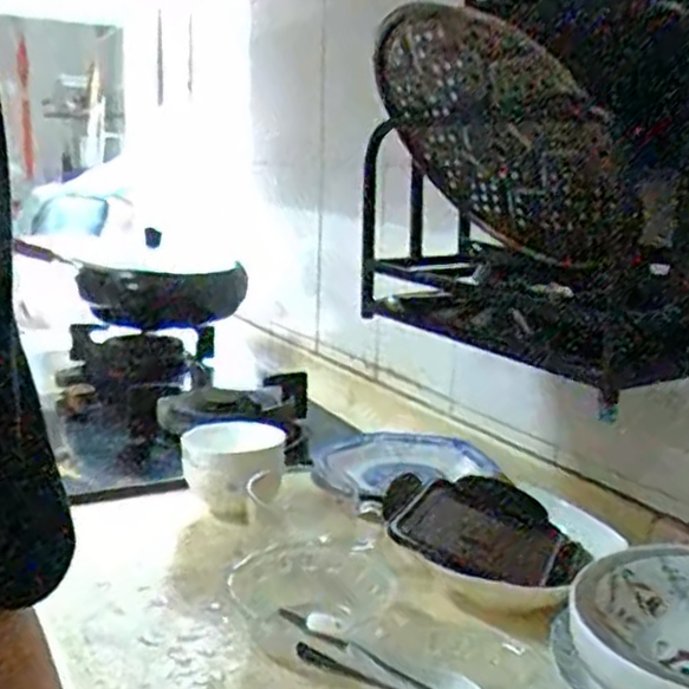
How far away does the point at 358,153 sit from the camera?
119.7cm

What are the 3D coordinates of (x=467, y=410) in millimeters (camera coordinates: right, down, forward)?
(153, 83, 1008)

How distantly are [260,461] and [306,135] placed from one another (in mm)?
692

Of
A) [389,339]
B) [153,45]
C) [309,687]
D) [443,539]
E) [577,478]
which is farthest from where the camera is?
[153,45]

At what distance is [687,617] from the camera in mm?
598

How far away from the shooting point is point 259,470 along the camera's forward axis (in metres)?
0.82

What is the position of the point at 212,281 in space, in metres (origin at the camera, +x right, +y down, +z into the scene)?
(-0.223, -0.105, 1.369)

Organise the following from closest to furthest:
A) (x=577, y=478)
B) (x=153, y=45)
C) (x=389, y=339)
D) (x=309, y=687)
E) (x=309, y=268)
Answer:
(x=309, y=687)
(x=577, y=478)
(x=389, y=339)
(x=309, y=268)
(x=153, y=45)

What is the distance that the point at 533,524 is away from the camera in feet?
2.48

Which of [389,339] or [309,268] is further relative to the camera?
[309,268]

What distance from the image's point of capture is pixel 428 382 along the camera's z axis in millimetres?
1082

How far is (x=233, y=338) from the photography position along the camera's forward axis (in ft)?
5.28

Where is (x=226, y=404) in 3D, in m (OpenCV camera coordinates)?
(-0.154, 0.079, 1.057)

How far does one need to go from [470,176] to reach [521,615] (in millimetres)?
376

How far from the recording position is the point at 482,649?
56.9 centimetres

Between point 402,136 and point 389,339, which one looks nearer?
point 402,136

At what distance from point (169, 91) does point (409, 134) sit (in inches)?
64.35

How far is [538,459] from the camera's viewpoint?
0.90 m

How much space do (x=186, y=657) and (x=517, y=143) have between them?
1.560ft

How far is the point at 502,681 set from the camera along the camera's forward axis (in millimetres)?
551

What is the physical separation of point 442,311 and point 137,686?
14.54 inches

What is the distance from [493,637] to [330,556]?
7.08 inches

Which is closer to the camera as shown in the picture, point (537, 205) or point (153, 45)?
point (537, 205)
